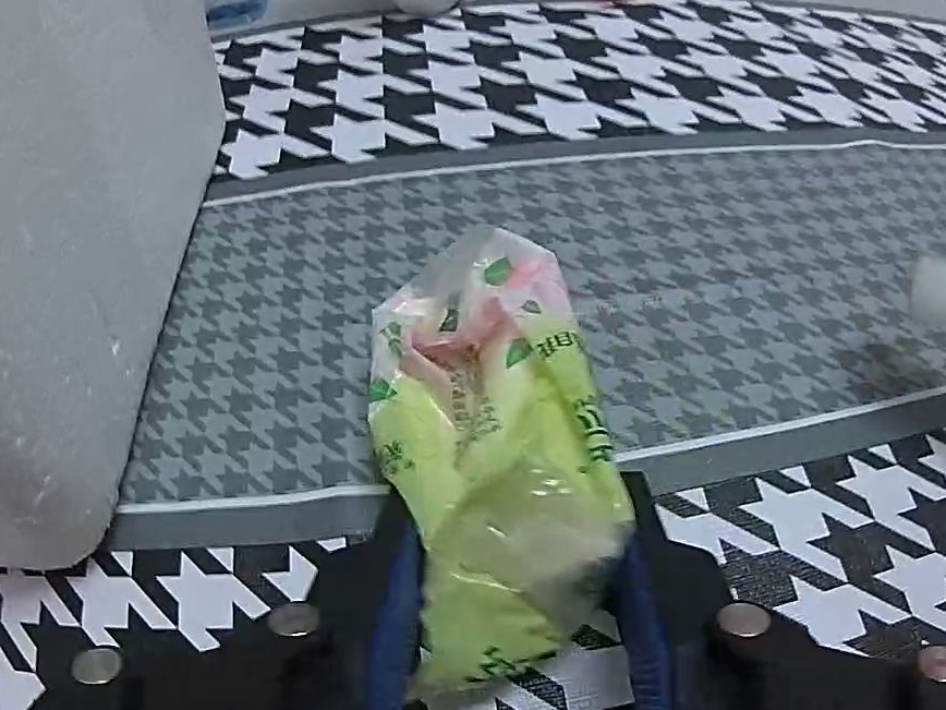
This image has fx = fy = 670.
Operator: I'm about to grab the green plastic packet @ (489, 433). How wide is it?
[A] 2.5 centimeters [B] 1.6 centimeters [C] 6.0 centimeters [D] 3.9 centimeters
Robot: D
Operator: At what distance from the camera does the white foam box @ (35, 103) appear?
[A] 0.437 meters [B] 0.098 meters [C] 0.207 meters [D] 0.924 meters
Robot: B
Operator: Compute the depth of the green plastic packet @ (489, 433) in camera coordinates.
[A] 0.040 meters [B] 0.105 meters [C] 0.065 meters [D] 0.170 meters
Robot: B
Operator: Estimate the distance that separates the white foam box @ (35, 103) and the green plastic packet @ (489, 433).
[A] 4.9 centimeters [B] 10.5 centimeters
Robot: B
